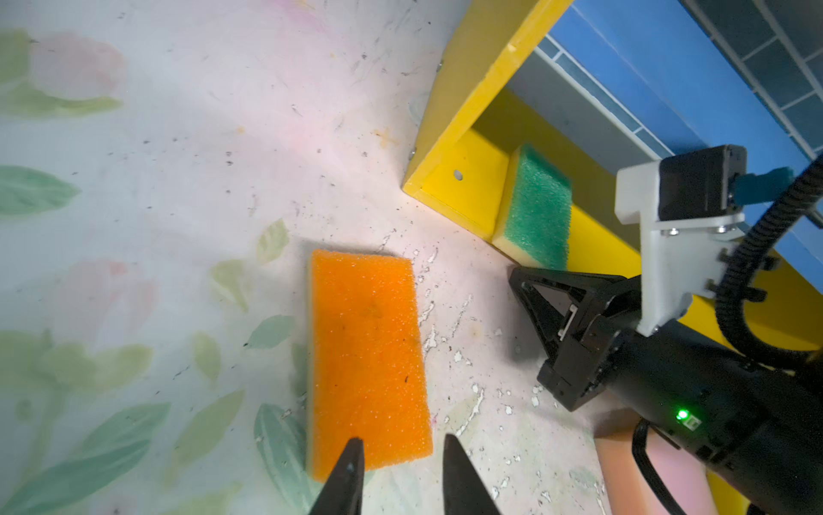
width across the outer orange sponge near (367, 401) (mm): 70
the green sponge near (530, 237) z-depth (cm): 24.7
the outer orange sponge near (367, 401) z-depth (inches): 6.5
